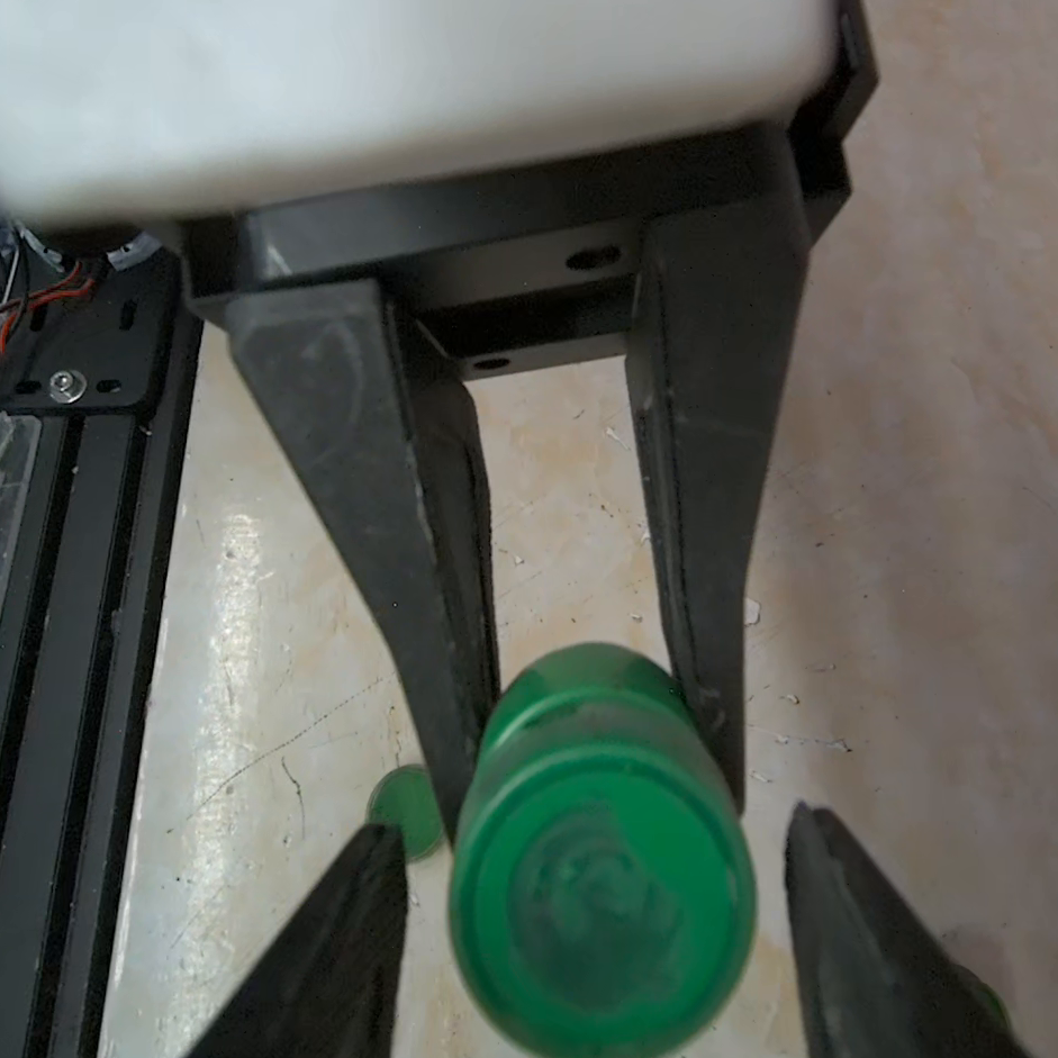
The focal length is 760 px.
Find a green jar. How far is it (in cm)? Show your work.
Pixel: (599, 918)
Edge pixels: (455, 856), (749, 856)
Apparent span = 749 − 455 = 294 px
Actual span ≈ 3.1 cm
Distance from the camera = focal length × actual span / apparent span = 760 × 3.1 / 294 = 8.0 cm
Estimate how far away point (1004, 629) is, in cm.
35.8
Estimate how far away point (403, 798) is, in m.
0.304
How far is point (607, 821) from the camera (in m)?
0.080
